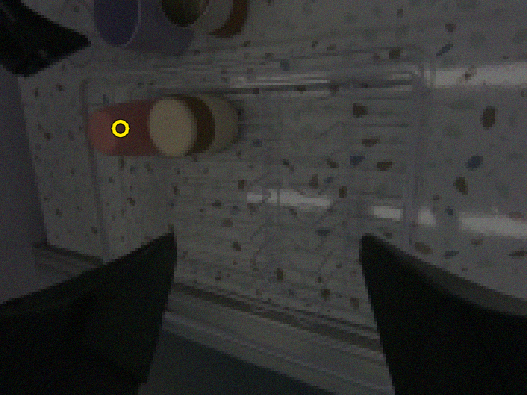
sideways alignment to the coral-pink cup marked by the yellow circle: 17.2 cm left
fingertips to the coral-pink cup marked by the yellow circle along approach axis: 22.1 cm
